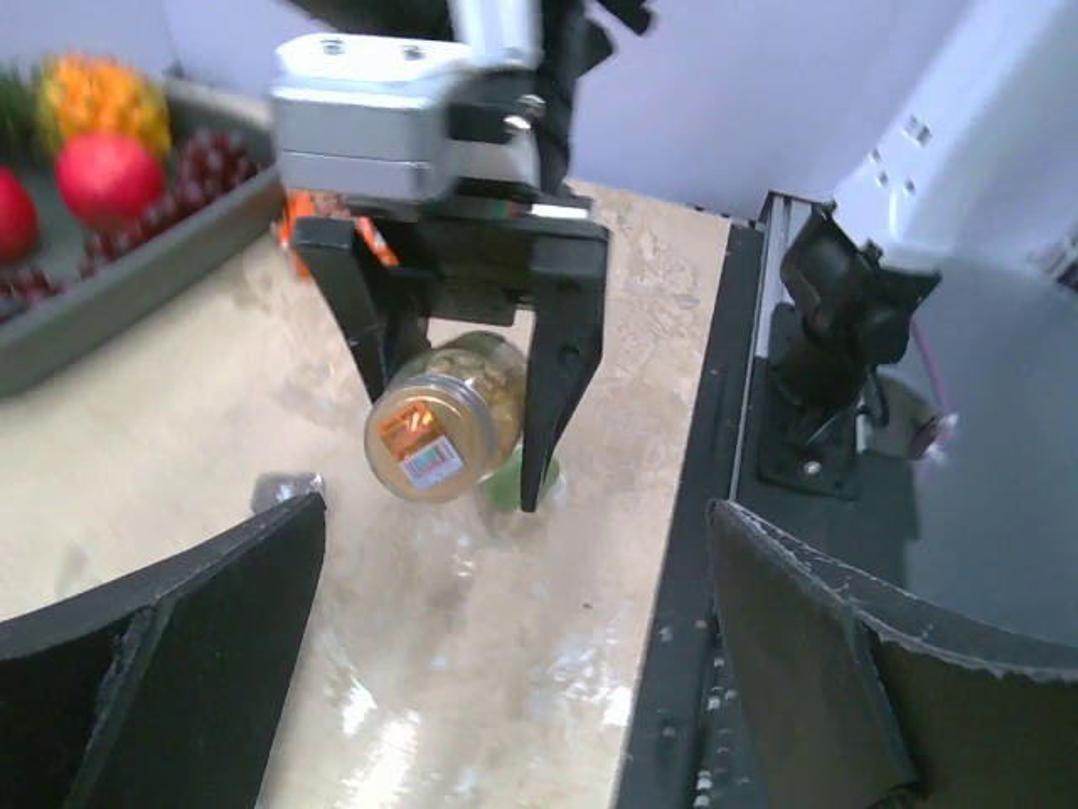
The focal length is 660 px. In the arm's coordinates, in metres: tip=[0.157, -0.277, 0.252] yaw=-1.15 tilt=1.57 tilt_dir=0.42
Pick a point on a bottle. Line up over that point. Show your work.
Bottle: at (443, 430)
Spot straight below the gripper: (499, 779)
Error right in the image ≈ -0.021 m
Error up in the image ≈ 0.048 m
Image right, in the arm's axes = (cos(yaw), sin(yaw)) = (cos(-1.15), sin(-1.15)) = (0.408, -0.913)
Image up, in the arm's axes = (-sin(yaw), cos(yaw)) = (0.913, 0.408)
Move = error right × image right + error up × image up = -0.021 × (0.408, -0.913) + 0.048 × (0.913, 0.408) = (0.035, 0.039) m
Goal = tip + move = (0.157, -0.277) + (0.035, 0.039) = (0.192, -0.238) m
Length of the move = √(0.035² + 0.039²) = 0.052 m
Lined up before moving (within 0.02 m)? 0.052 ≥ 0.02, so no
